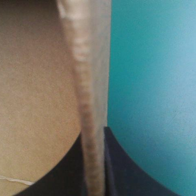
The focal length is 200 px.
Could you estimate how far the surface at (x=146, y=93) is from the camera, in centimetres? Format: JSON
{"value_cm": 45.4}

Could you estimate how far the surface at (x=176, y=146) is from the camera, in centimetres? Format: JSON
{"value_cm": 39.6}

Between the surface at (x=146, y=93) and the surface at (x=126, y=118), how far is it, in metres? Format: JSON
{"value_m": 0.070}

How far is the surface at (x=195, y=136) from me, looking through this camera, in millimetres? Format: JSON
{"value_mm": 389}

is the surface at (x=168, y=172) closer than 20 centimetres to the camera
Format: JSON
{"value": false}

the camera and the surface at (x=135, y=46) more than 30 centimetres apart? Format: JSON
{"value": true}

